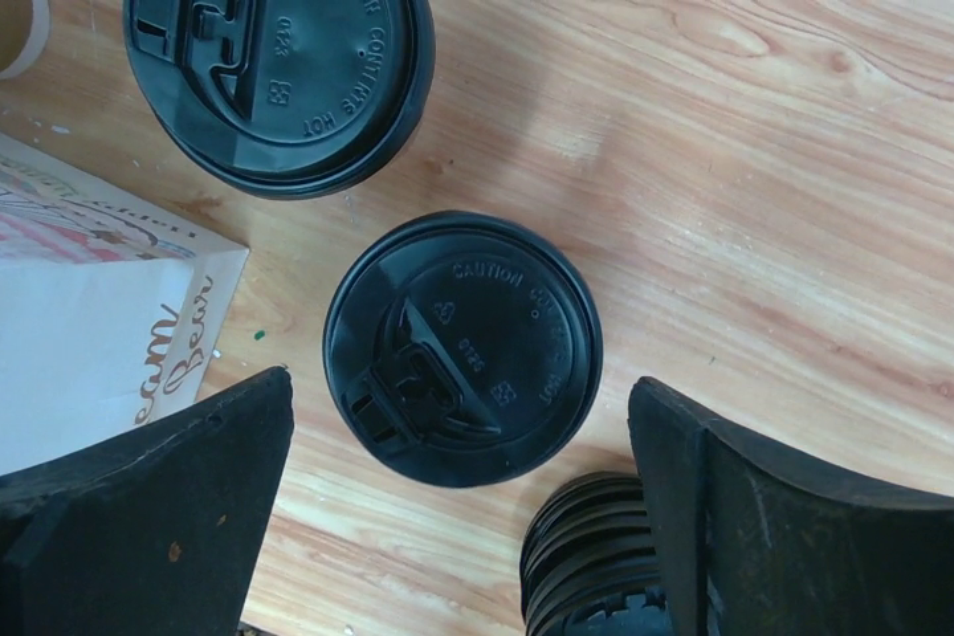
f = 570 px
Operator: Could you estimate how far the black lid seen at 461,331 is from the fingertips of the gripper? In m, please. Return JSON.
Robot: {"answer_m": 0.026}
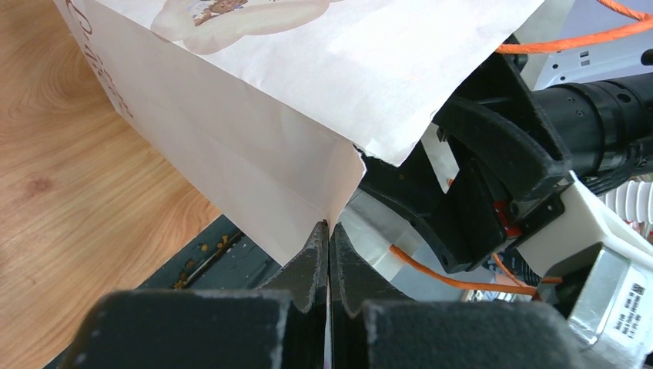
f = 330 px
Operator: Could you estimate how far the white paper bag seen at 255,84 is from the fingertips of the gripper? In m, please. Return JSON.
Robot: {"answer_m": 0.068}
